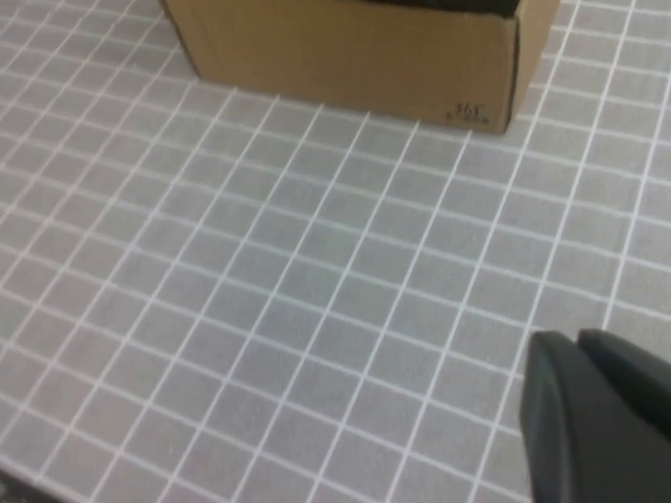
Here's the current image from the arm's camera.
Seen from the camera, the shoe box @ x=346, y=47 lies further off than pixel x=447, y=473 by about 113 mm.
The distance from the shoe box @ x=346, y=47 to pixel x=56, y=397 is 366 mm.
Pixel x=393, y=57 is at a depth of 518 mm.
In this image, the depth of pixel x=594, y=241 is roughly 486 mm.
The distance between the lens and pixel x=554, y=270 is 479 mm.
